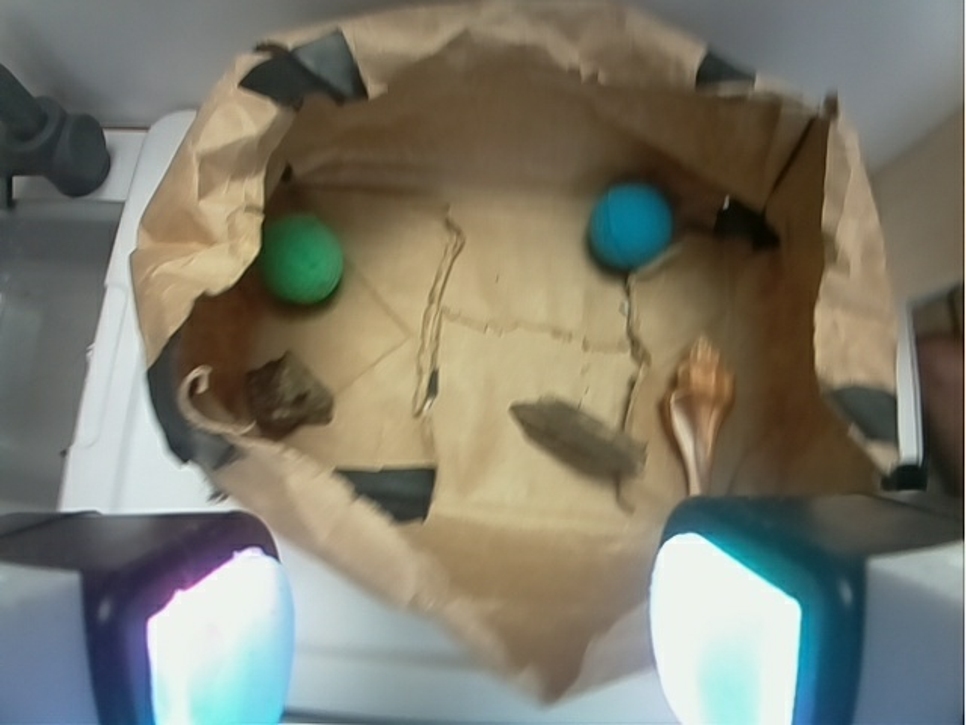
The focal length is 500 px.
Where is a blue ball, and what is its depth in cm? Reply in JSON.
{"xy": [631, 219], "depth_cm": 23.5}
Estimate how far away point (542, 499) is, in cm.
23.9
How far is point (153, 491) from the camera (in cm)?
23.1
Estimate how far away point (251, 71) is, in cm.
15.1
